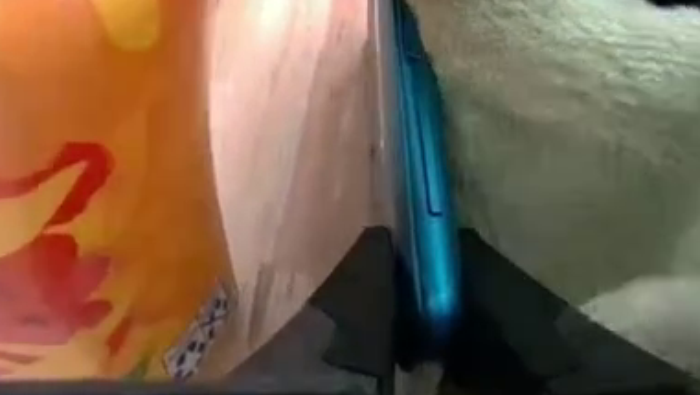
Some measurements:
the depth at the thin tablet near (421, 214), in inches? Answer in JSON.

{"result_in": 3.7}

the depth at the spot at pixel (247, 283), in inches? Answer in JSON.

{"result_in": 7.8}

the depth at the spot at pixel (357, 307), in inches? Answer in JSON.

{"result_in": 2.9}

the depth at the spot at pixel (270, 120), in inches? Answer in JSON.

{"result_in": 9.3}

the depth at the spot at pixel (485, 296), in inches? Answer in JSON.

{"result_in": 3.1}

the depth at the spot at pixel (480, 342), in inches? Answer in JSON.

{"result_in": 3.1}

